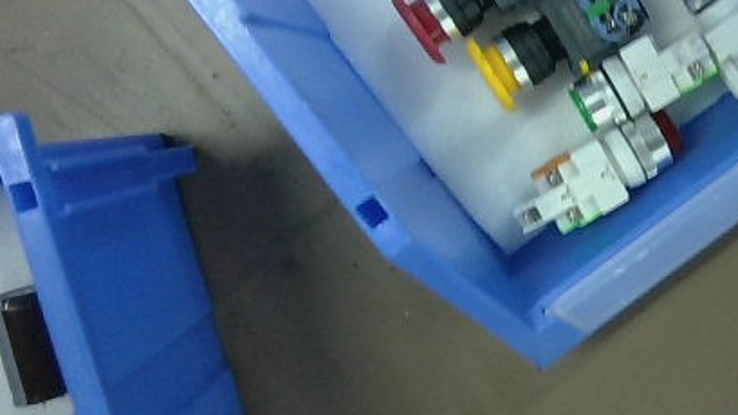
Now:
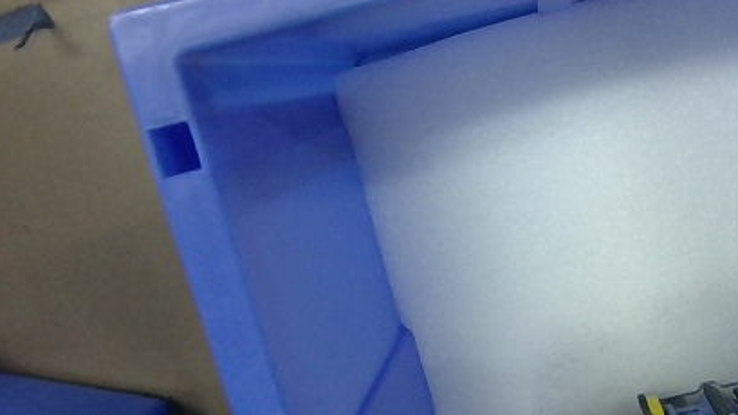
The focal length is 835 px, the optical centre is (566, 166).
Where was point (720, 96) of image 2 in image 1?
out of view
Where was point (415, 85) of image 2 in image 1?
out of view
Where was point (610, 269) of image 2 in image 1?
out of view
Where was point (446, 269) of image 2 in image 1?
out of view
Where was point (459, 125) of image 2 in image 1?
out of view
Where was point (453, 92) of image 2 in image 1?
out of view
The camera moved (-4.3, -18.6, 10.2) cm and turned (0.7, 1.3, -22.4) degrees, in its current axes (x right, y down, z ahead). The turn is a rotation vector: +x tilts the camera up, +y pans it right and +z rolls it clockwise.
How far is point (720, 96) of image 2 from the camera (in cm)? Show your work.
In image 1: out of view, so can't triangulate
Estimated depth ≈ 27.9 cm
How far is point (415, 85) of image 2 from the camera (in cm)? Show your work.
In image 1: out of view, so can't triangulate
Estimated depth ≈ 27.8 cm
